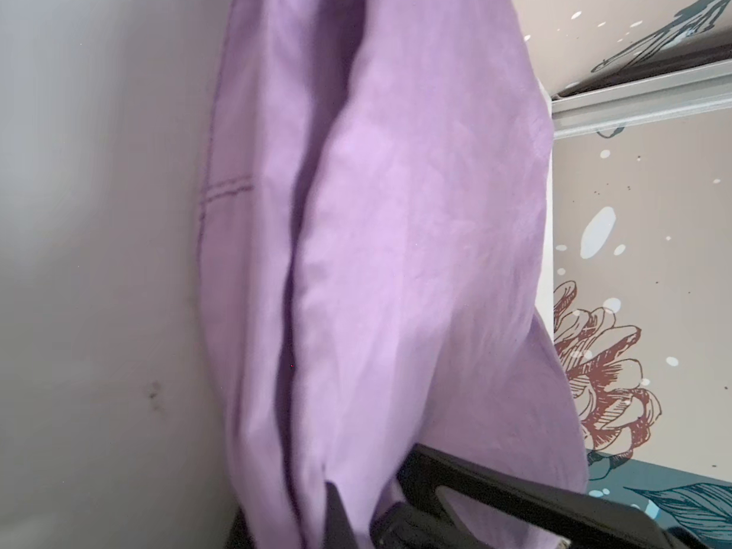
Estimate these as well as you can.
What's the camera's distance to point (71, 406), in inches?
2.2
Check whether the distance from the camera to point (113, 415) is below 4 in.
Yes
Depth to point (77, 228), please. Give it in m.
0.056
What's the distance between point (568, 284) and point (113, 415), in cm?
63.1
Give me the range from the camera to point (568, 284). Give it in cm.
61.0
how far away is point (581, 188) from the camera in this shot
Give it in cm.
59.2
